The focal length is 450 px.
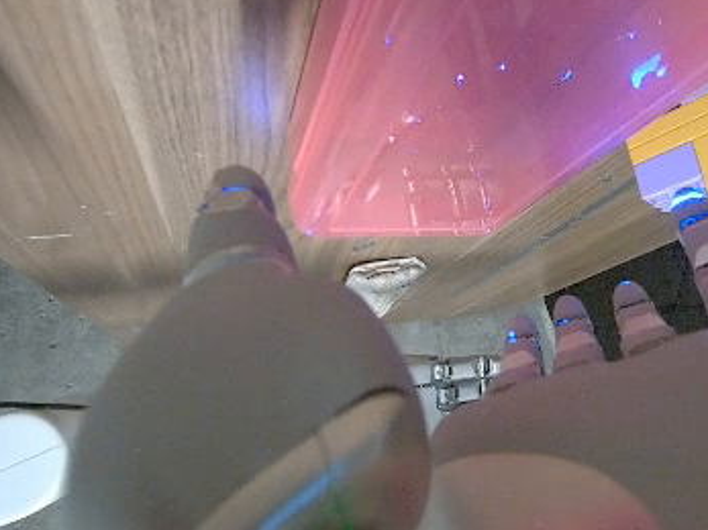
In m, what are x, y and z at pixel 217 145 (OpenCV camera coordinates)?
(-0.068, -0.058, 0.257)

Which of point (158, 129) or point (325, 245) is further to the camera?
point (325, 245)

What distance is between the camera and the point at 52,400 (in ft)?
2.69

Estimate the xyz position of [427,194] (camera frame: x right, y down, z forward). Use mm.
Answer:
(42, -36, 243)

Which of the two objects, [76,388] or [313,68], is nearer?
[313,68]

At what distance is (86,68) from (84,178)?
0.311 feet

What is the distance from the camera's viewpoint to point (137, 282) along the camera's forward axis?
1.553ft

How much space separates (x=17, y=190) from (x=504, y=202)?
0.26 meters

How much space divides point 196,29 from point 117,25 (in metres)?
0.03

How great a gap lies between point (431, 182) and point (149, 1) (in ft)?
0.46

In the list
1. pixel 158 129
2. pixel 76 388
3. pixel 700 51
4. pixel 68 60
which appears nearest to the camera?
pixel 700 51

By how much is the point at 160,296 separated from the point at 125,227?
0.19 metres

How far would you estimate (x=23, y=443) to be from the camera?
1.122 ft

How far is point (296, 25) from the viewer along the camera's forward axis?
18.0cm

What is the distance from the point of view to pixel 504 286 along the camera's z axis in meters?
0.72

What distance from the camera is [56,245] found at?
1.208 ft

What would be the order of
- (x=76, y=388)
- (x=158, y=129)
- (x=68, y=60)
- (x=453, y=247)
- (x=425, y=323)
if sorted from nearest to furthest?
(x=68, y=60) → (x=158, y=129) → (x=453, y=247) → (x=76, y=388) → (x=425, y=323)

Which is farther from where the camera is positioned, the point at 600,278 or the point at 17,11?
the point at 600,278

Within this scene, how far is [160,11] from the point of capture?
17.4 centimetres

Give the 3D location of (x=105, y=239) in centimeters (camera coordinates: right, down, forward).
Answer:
(-16.8, -1.8, 36.5)

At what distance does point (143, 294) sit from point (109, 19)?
0.37 m

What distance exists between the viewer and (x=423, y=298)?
2.396 feet

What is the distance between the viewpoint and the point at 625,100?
0.501ft
